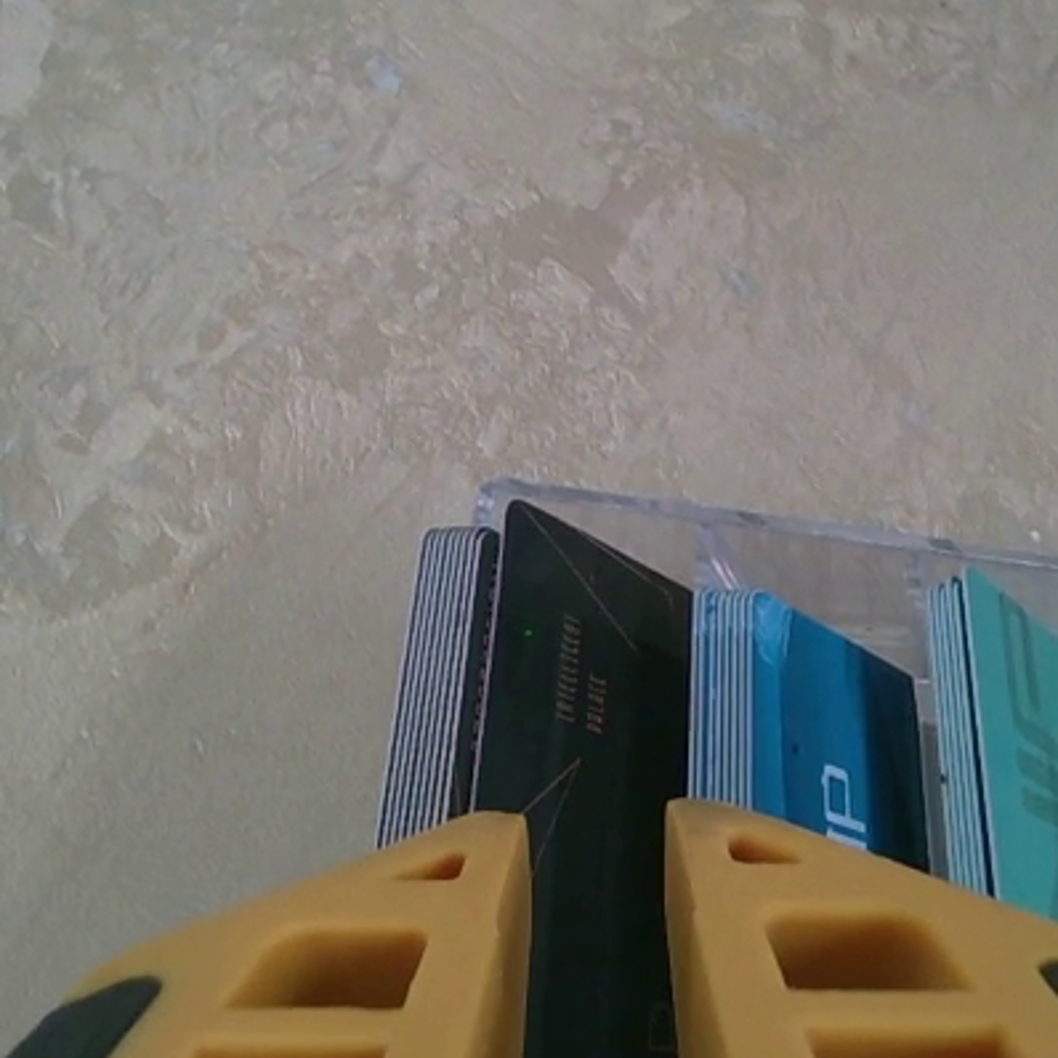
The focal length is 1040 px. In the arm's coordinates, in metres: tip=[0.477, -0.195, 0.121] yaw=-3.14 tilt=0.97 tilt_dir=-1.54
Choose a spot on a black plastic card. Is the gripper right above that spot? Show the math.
Black plastic card: at (591, 729)
Spot straight below the gripper: (603, 903)
Error right in the image ≈ -0.001 m
Error up in the image ≈ 0.021 m
Image right, in the arm's axes = (cos(yaw), sin(yaw)) = (cos(-3.14), sin(-3.14)) = (-1.000, -0.002)
Image up, in the arm's axes = (-sin(yaw), cos(yaw)) = (0.002, -1.000)
Move = error right * image right + error up * image up = -0.001 * (-1.000, -0.002) + 0.021 * (0.002, -1.000) = (0.001, -0.021) m
New position = tip + move = (0.477, -0.195) + (0.001, -0.021) = (0.478, -0.216) m
Length of the move = sqrt(0.001^2 + (-0.021)^2) = 0.021 m
Lined up (within 0.02 m)? 0.021 >= 0.02, so no
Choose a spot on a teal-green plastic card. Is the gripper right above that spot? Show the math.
Teal-green plastic card: at (1043, 769)
Spot straight below the gripper: (603, 903)
Error right in the image ≈ 0.069 m
Error up in the image ≈ 0.022 m
Image right, in the arm's axes = (cos(yaw), sin(yaw)) = (cos(-3.14), sin(-3.14)) = (-1.000, -0.002)
Image up, in the arm's axes = (-sin(yaw), cos(yaw)) = (0.002, -1.000)
Move = error right * image right + error up * image up = 0.069 * (-1.000, -0.002) + 0.022 * (0.002, -1.000) = (-0.069, -0.022) m
New position = tip + move = (0.477, -0.195) + (-0.069, -0.022) = (0.408, -0.217) m
Length of the move = sqrt((-0.069)^2 + (-0.022)^2) = 0.072 m
Lined up (within 0.02 m)? 0.072 >= 0.02, so no
